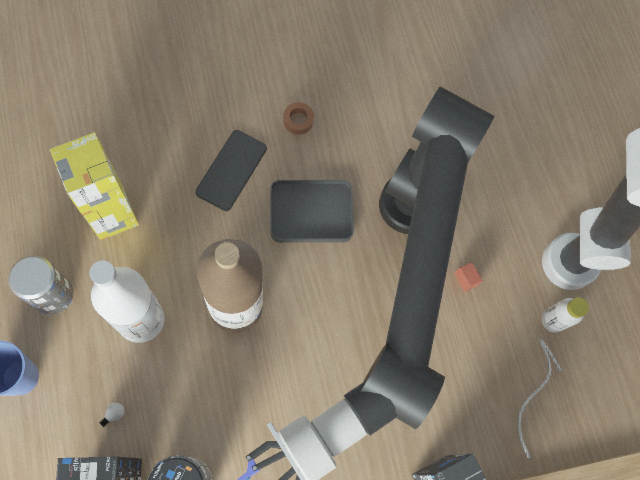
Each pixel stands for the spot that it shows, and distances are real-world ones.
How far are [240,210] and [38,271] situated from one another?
34.3 centimetres

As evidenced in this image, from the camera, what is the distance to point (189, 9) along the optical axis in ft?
4.503

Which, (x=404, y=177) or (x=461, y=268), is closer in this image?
(x=404, y=177)

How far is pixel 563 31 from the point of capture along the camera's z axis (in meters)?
1.417

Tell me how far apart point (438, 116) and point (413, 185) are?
0.545ft

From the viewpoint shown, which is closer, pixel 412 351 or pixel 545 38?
pixel 412 351

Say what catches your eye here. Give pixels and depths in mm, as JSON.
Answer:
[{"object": "bulb", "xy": [112, 414], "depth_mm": 1126}]

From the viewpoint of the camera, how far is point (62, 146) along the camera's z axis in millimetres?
1042

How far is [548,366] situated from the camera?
122.0 centimetres

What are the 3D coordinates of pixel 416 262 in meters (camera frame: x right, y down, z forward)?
(0.127, 0.030, 0.977)

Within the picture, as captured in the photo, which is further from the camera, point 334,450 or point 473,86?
point 473,86

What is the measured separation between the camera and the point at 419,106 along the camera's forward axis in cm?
134.8

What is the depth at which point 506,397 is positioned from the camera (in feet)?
3.947

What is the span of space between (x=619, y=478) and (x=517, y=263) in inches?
14.84

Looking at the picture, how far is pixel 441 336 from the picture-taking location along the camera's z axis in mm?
1225

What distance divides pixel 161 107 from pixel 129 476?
2.065 feet

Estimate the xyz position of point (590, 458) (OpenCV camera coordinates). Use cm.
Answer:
(43.2, 34.9, 118.4)

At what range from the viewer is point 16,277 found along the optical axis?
108.1cm
